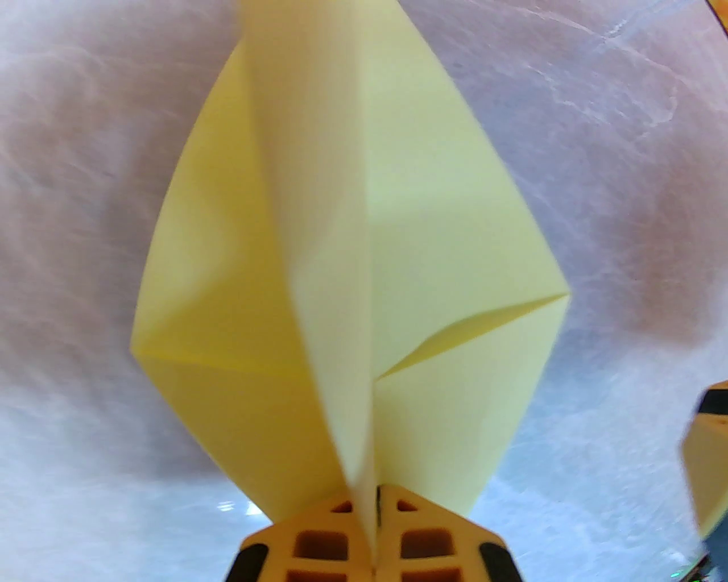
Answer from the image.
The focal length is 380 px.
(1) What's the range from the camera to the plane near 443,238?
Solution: Approximately 8.3 cm.
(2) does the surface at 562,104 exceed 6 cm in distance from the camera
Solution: Yep
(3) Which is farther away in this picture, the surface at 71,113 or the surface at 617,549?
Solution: the surface at 617,549
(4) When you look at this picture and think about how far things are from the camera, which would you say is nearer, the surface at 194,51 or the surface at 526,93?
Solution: The surface at 194,51 is nearer the lens.
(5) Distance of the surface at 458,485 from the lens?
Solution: 9.2 cm.
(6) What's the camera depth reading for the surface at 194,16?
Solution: 9.6 cm from the camera.
